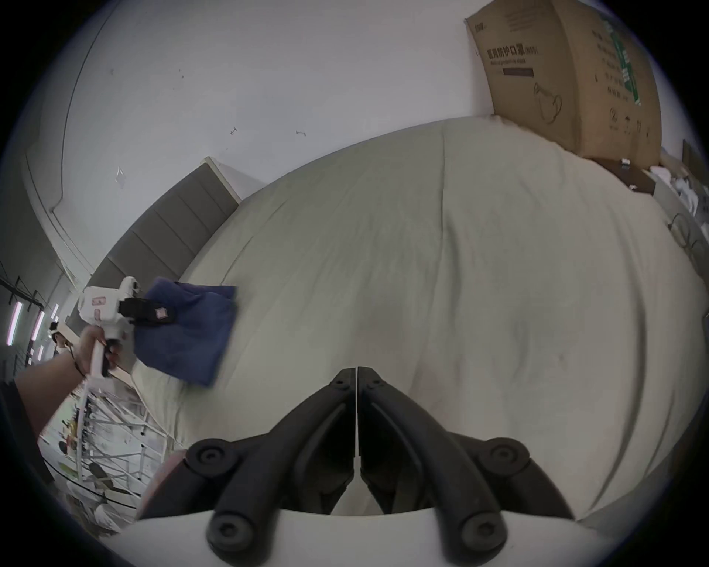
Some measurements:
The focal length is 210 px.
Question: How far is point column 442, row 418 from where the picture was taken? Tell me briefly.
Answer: Looks like 13.5 centimetres.

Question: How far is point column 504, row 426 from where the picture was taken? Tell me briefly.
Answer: Looks like 10.9 centimetres.

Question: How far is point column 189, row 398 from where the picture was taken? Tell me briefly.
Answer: Looks like 25.0 centimetres.

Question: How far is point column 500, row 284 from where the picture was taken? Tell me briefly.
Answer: Looks like 18.3 centimetres.

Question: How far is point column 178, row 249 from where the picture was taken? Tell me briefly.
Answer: Looks like 75.1 centimetres.

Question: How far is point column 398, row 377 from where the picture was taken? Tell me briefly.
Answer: Looks like 17.2 centimetres.

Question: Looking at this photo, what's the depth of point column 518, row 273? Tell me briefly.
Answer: Depth: 18.0 centimetres.

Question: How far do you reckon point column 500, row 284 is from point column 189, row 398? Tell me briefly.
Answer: It comes to 48.3 centimetres.

